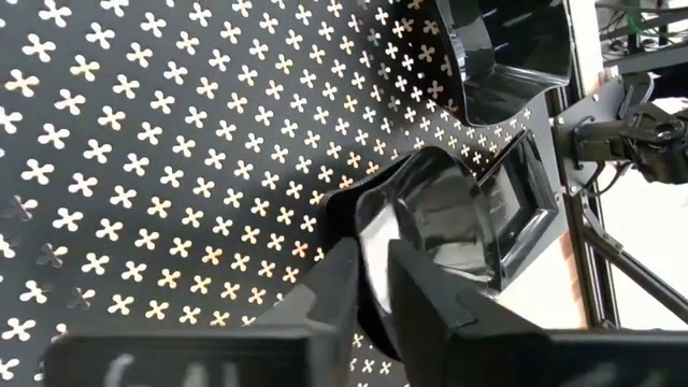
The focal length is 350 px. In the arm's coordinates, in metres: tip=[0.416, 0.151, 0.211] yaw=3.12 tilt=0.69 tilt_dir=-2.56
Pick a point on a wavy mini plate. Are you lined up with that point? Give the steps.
Wavy mini plate: pixel (446, 227)
Going straight down, the gripper lands at: (307, 242)
Gap right in the picture ~ 0.057 m
Gap up in the picture ~ 0.006 m
Picture right, in the arm's axes = (cos(yaw), sin(yaw)) = (cos(3.12), sin(3.12)) = (-1.000, 0.022)
Picture up, in the arm's axes = (-sin(yaw), cos(yaw)) = (-0.022, -1.000)
Move = gap right * picture right + gap up * picture up = 0.057 * (-1.000, 0.022) + 0.006 * (-0.022, -1.000) = (-0.057, -0.005) m
Goal = tip + move = (0.416, 0.151) + (-0.057, -0.005) = (0.359, 0.146) m
Length of the move = sqrt((-0.057)**2 + (-0.005)**2) = 0.057 m
Lined up (within 0.02 m)? 0.057 >= 0.02, so no
